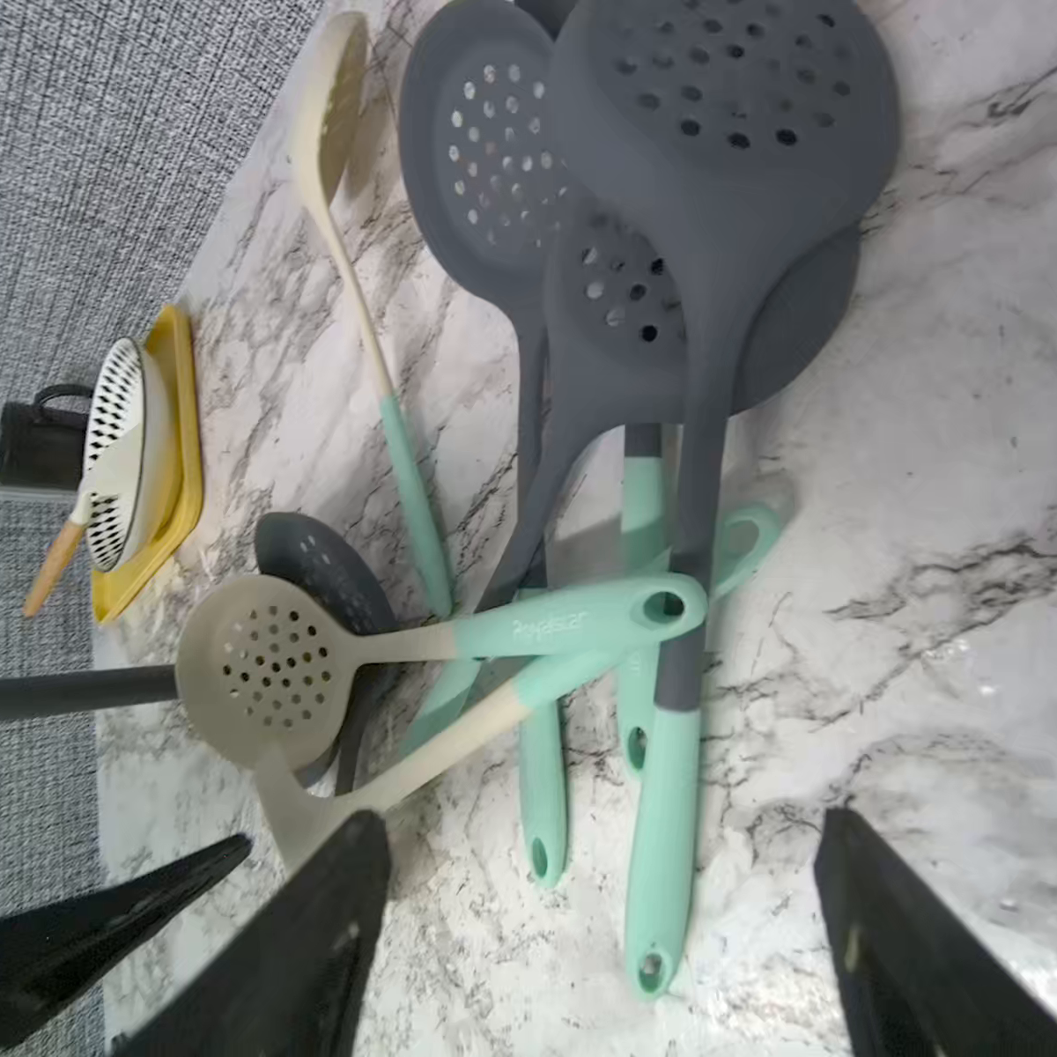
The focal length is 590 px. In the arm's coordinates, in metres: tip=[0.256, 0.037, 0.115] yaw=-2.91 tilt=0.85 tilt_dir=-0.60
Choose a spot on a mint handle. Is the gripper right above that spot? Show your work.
Mint handle: pixel (654, 915)
Going straight down, the gripper lands at: (825, 731)
Gap right in the picture: about -0.057 m
Gap up in the picture: about -0.062 m
Picture right, in the arm's axes = (cos(yaw), sin(yaw)) = (cos(-2.91), sin(-2.91)) = (-0.973, -0.230)
Picture up, in the arm's axes = (-sin(yaw), cos(yaw)) = (0.230, -0.973)
Move = gap right * picture right + gap up * picture up = -0.057 * (-0.973, -0.230) + (-0.062) * (0.230, -0.973) = (0.041, 0.073) m
Goal = tip + move = (0.256, 0.037) + (0.041, 0.073) = (0.297, 0.110) m
Distance to move = sqrt(0.041^2 + 0.073^2) = 0.084 m
Lined up (within 0.02 m)? 0.084 >= 0.02, so no
